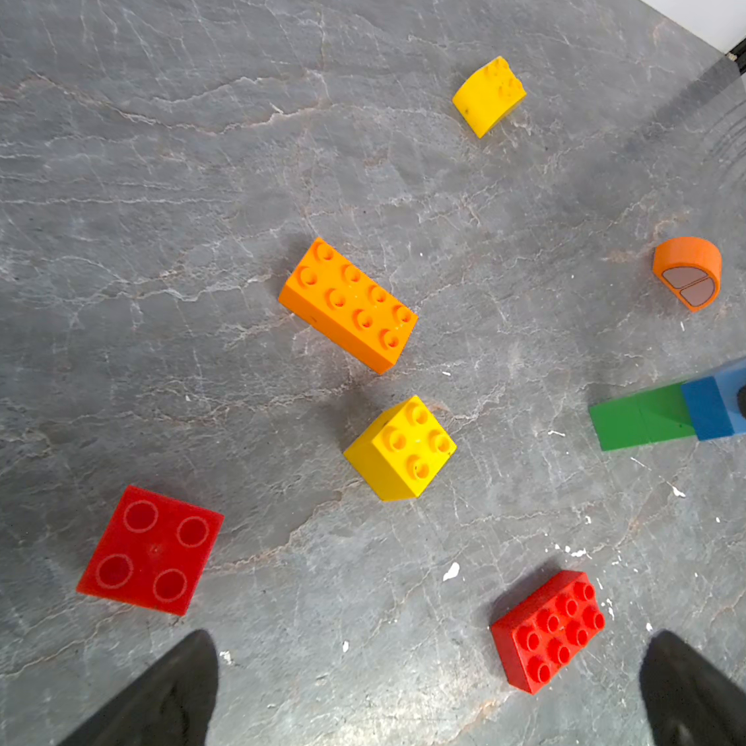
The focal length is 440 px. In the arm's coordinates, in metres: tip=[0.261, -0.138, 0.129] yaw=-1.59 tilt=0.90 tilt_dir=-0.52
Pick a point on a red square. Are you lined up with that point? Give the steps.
Red square: pixel (149, 559)
Spot straight below the gripper: (291, 589)
Error right in the image ≈ -0.056 m
Error up in the image ≈ 0.015 m
Image right, in the arm's axes = (cos(yaw), sin(yaw)) = (cos(-1.59), sin(-1.59)) = (-0.019, -1.000)
Image up, in the arm's axes = (-sin(yaw), cos(yaw)) = (1.000, -0.019)
Move = error right · image right + error up · image up = -0.056 · (-0.019, -1.000) + 0.015 · (1.000, -0.019) = (0.016, 0.056) m
Target = tip + move = (0.261, -0.138) + (0.016, 0.056) = (0.277, -0.082) m
Distance to move = √(0.016² + 0.056²) = 0.058 m
Lined up (within 0.02 m)? 0.058 ≥ 0.02, so no
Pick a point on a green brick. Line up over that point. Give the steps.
Green brick: pixel (642, 418)
Spot straight below the gripper: (291, 589)
Error right in the image ≈ 0.204 m
Error up in the image ≈ 0.088 m
Image right, in the arm's axes = (cos(yaw), sin(yaw)) = (cos(-1.59), sin(-1.59)) = (-0.019, -1.000)
Image up, in the arm's axes = (-sin(yaw), cos(yaw)) = (1.000, -0.019)
Move = error right · image right + error up · image up = 0.204 · (-0.019, -1.000) + 0.088 · (1.000, -0.019) = (0.084, -0.206) m
Target = tip + move = (0.261, -0.138) + (0.084, -0.206) = (0.345, -0.344) m
Distance to move = √(0.084² + (-0.206)²) = 0.222 m
Lined up before the move (within 0.02 m)? 0.222 ≥ 0.02, so no
